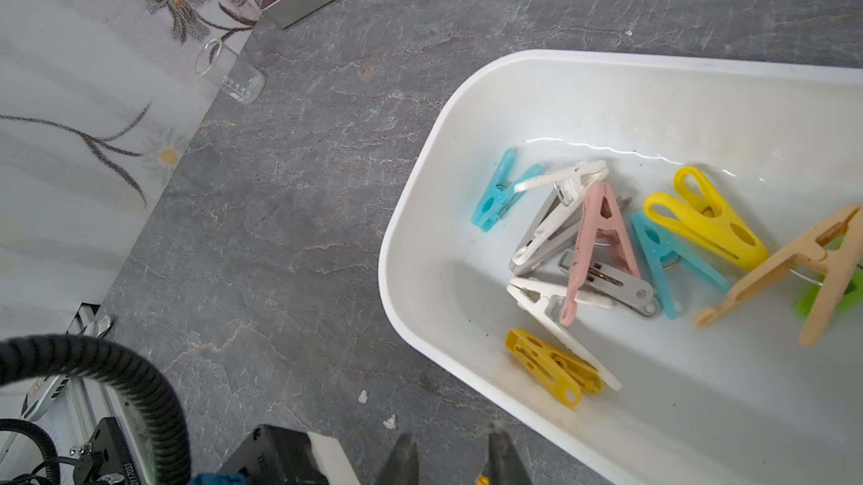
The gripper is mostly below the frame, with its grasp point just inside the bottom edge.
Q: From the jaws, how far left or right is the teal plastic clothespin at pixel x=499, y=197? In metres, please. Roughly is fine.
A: right: 0.04
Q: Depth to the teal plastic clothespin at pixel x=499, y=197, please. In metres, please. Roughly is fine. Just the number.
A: 0.24
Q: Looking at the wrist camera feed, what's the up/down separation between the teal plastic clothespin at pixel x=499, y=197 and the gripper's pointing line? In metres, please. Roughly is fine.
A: up: 0.01
